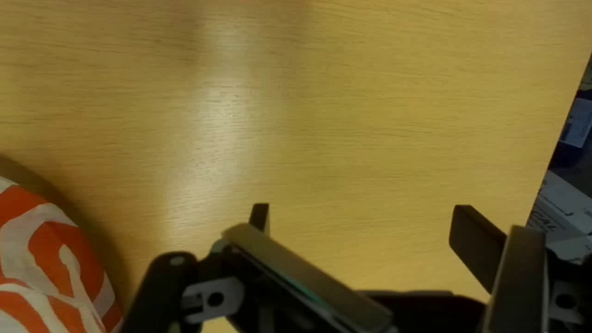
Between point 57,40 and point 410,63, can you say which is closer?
point 57,40

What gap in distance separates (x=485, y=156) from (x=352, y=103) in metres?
0.214

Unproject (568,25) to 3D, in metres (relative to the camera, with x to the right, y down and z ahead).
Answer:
(0.311, -0.164, 0.391)

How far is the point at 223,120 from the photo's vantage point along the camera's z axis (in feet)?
1.065

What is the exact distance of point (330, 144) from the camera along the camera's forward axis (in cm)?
37.0

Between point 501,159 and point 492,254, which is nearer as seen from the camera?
point 492,254

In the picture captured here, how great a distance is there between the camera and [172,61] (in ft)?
0.952

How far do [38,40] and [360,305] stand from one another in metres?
0.306

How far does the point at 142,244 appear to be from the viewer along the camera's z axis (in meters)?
0.357

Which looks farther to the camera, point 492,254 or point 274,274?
point 492,254

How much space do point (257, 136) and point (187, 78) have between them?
85 millimetres

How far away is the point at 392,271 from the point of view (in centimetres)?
48.8

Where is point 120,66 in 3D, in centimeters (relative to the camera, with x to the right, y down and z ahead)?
(-14.7, -8.4, 28.1)

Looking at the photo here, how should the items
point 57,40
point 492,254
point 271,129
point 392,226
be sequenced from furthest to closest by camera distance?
point 392,226
point 271,129
point 57,40
point 492,254

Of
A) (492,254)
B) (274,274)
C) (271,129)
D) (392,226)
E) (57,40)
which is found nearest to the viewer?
(274,274)

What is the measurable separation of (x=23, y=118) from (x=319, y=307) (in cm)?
31.1

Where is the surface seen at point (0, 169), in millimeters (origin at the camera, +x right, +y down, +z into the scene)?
(-252, 1, 288)

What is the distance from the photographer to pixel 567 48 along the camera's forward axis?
15.95 inches

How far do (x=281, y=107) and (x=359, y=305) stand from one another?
0.902ft

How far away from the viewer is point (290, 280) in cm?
8.8

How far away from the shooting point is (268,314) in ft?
0.307

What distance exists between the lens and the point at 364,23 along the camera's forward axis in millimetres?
323

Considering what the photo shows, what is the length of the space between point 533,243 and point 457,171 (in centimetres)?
35.7
